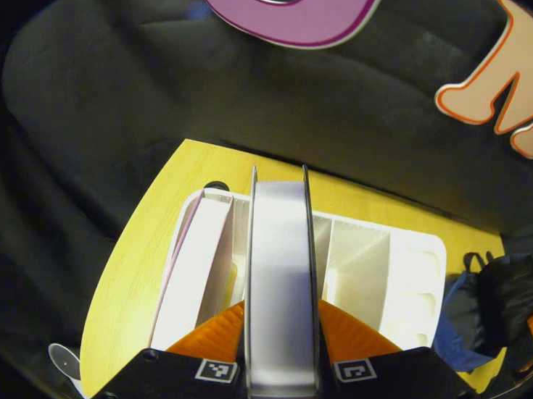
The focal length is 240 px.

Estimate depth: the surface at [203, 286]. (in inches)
Approx. 5.4 inches.
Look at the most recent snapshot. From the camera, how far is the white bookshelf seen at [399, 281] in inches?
Approx. 8.9 inches.
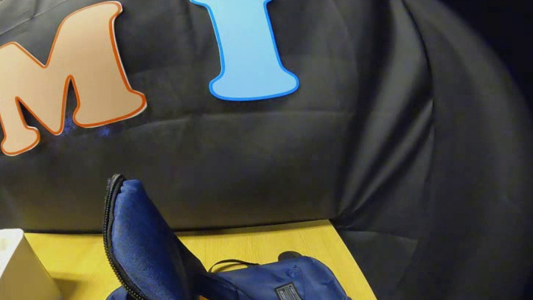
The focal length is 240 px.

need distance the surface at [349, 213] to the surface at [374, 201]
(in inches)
Approx. 3.0 inches.
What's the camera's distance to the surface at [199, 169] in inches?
Approx. 17.3 inches.
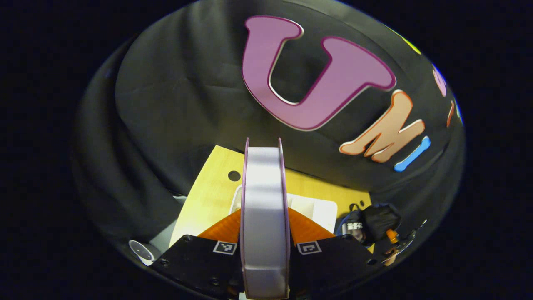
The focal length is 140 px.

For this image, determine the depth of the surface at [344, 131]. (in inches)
Approx. 14.1 inches.
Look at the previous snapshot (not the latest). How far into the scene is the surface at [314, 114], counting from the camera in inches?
Approx. 17.7 inches.
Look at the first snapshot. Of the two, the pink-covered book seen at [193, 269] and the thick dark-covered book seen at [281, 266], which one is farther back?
The pink-covered book.
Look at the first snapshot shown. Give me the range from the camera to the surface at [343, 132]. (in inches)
Approx. 13.7 inches.
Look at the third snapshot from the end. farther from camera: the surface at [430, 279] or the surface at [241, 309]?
The surface at [430, 279].
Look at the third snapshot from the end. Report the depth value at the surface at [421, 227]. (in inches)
Approx. 18.6 inches.
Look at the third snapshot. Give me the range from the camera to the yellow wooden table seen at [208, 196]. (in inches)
Approx. 18.7 inches.
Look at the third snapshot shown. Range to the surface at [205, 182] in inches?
Approx. 20.0 inches.
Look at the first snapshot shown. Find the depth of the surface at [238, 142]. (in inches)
Approx. 17.1 inches.
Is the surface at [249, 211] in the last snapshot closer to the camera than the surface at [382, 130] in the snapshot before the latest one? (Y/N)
Y.
